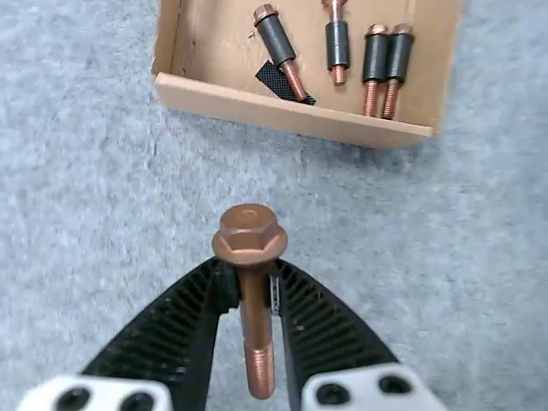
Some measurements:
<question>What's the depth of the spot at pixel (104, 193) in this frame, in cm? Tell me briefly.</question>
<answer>Roughly 28.5 cm from the viewpoint.</answer>
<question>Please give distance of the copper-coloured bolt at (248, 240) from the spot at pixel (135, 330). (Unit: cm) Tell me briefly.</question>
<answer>It's about 3.8 cm.</answer>
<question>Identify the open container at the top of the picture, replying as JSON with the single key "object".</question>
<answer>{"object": "cardboard box"}</answer>
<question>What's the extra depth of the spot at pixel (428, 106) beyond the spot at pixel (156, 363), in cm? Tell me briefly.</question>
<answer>It's 18.8 cm farther away.</answer>
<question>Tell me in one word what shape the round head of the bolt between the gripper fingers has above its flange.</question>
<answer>Hexagonal</answer>
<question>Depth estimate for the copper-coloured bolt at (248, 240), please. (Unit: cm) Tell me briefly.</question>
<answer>Its depth is about 11.4 cm.</answer>
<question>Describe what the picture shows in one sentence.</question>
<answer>A gripper with black fingers holds a copper-coloured bolt over a grey-blue surface, with an open cardboard box of similar bolts fitted with dark sleeves beyond it.</answer>
